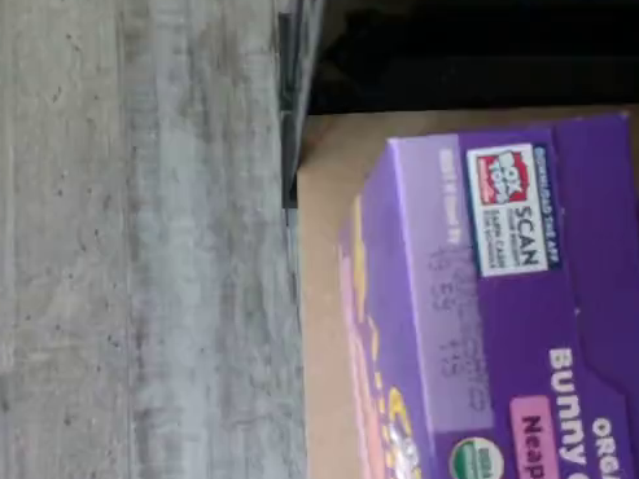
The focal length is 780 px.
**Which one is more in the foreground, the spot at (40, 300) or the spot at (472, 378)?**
The spot at (472, 378).

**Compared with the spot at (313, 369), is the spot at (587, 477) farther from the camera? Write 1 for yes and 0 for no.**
0

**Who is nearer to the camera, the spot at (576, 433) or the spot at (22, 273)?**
The spot at (576, 433).

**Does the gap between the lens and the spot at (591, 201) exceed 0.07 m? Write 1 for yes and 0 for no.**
1

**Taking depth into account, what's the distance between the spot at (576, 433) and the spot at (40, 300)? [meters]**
0.327 m.

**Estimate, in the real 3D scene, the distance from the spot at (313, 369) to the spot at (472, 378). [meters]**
0.207 m.

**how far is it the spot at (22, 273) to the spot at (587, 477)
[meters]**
0.336 m.

